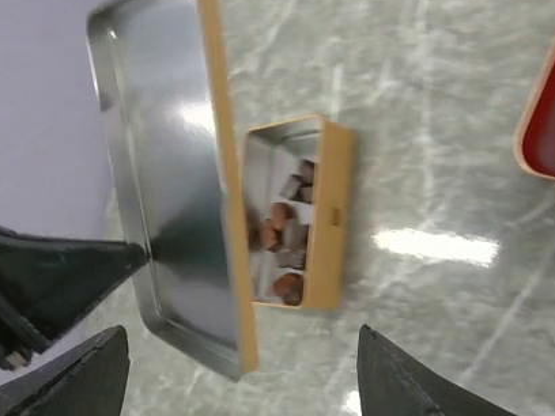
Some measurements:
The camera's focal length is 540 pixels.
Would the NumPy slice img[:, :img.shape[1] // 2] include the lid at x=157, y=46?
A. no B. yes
B
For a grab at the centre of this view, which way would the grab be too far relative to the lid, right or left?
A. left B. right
B
